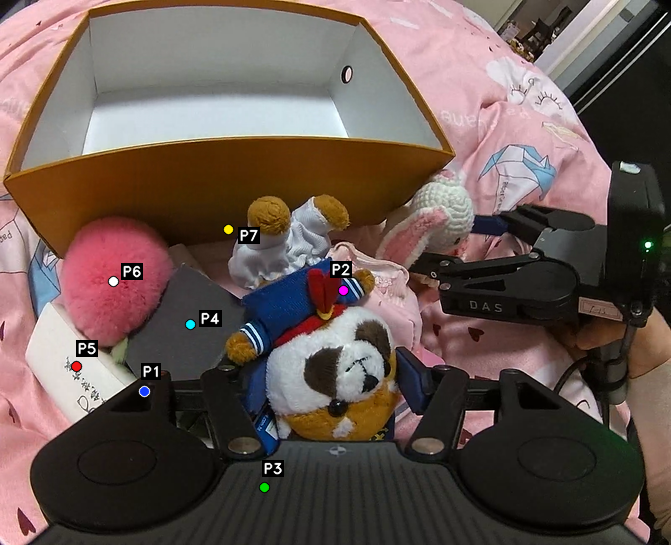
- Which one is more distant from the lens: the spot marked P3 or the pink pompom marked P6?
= pink pompom marked P6
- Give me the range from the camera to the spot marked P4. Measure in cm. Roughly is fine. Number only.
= 16
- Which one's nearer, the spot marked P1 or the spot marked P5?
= spot marked P1
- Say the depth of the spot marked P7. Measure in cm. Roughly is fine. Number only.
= 22
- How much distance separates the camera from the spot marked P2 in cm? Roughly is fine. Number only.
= 14
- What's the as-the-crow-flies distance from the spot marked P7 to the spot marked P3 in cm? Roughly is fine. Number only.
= 20
